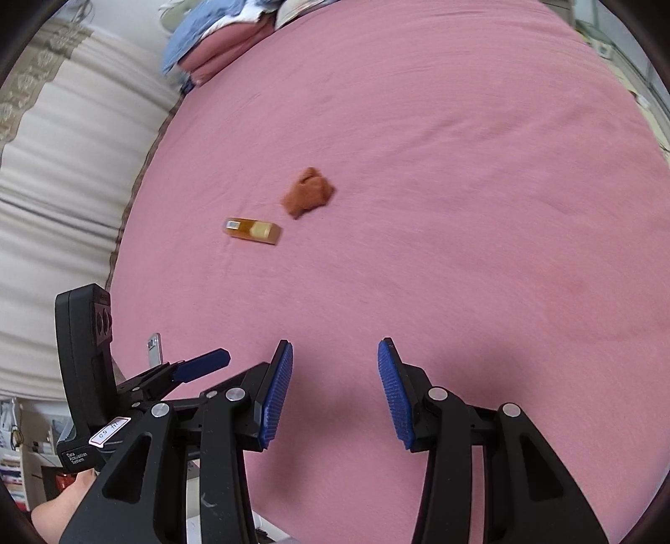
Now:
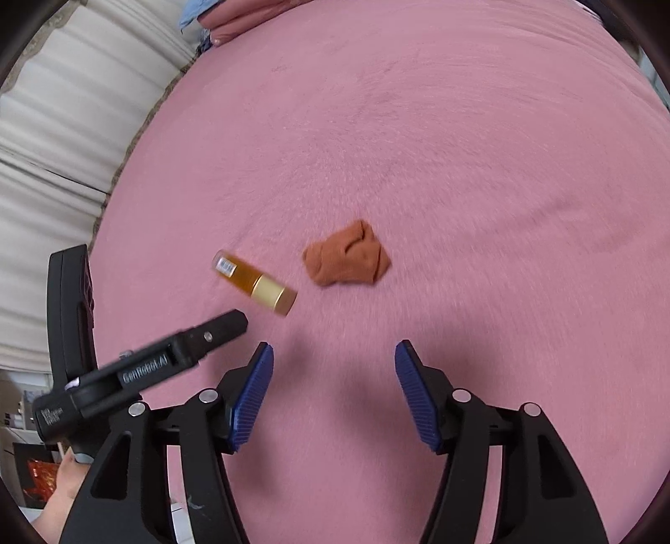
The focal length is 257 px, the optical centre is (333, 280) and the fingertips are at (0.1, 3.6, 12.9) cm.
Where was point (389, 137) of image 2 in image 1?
[329, 122]
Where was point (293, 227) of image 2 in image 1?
[275, 191]
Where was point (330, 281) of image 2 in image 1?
[299, 211]
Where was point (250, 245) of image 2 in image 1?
[248, 211]
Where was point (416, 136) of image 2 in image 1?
[345, 117]
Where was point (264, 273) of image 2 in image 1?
[259, 220]
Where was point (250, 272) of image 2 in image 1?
[250, 222]
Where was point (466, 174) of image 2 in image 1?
[377, 128]
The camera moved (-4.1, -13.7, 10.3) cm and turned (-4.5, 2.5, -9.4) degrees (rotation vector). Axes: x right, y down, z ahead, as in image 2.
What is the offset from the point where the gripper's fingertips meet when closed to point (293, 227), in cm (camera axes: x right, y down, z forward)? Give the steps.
Same point in image 1: (275, 191)
Lens distortion: too large to triangulate
Depth ≈ 28.8 cm
Right of the camera ≈ -4.6 cm
Down from the camera ≈ -6.1 cm
Offset = (right, down, depth) - fingertips = (-4.6, -6.1, 28.8) - (0.1, 3.6, 12.9) = (-4.7, -9.7, 15.9) cm
Would the fingertips close on that exact spot? no
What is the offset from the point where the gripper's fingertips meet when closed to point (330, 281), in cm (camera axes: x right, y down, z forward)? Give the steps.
Same point in image 1: (299, 211)
Lens distortion: small
With the camera's turn undone = (299, 211) rotated by (4.5, -2.5, 9.4) degrees = (300, 183)
Parallax in y = 183 - 281 = -98 px
Pixels from centre = 183 - 280 = -97 px
Depth = (focal length × move down - pixels from centre × move ahead) / parallax = (257 × (-13.7) - (-97) × 10.3) / (-98) = (-3520.9 - (-999.1)) / (-98) = -2521.8 / (-98) = 25.7 cm
Right of the camera = (x - centre x) × depth / focal length = (330 - 333) × 25.7 / 257 = -0.3 cm
Down from the camera = (y - centre y) × depth / focal length = (281 - 280) × 25.7 / 257 = 0.1 cm
Offset = (right, down, depth) - fingertips = (-0.3, 0.1, 25.7) - (0.1, 3.6, 12.9) = (-0.4, -3.5, 12.8) cm
Would the fingertips close on that exact spot? no
